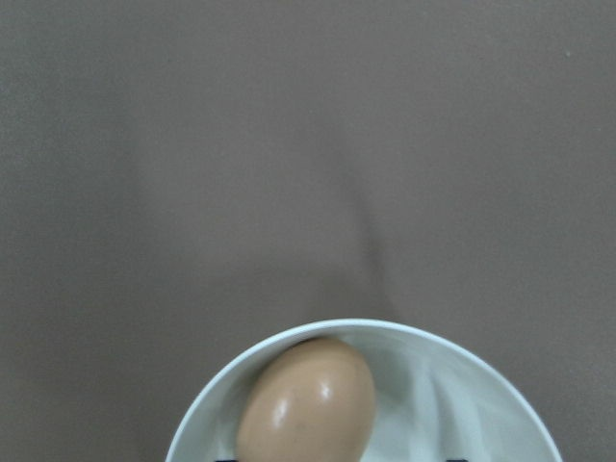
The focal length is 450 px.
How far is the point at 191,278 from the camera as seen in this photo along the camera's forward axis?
0.186 meters

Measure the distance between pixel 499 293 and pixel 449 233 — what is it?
3.0 centimetres

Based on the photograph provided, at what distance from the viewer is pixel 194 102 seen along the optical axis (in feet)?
0.622

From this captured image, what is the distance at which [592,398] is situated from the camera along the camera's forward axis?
170 mm

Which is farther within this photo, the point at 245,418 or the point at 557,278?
the point at 557,278

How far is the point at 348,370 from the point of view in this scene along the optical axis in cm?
14.5

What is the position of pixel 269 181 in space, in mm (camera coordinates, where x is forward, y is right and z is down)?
(185, -16, -22)

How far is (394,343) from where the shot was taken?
16.6 cm

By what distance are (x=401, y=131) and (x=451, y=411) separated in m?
0.109

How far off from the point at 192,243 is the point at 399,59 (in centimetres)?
11.4

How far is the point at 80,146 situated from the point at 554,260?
20.1cm

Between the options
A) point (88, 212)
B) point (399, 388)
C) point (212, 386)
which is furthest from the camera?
point (88, 212)

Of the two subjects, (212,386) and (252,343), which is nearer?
(212,386)

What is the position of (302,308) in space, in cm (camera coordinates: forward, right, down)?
(18.1, -0.2, 3.0)

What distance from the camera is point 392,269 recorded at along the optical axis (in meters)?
0.179

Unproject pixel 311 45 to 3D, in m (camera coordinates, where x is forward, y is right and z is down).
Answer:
(0.186, 0.001, -0.078)

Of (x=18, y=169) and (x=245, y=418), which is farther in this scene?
(x=18, y=169)

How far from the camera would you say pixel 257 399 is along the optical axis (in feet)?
0.482

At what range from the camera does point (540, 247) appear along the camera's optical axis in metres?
0.174

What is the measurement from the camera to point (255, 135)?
0.612 ft

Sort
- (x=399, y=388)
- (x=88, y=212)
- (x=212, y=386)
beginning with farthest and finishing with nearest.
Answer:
(x=88, y=212) > (x=399, y=388) > (x=212, y=386)

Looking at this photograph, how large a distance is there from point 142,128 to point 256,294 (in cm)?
8.6
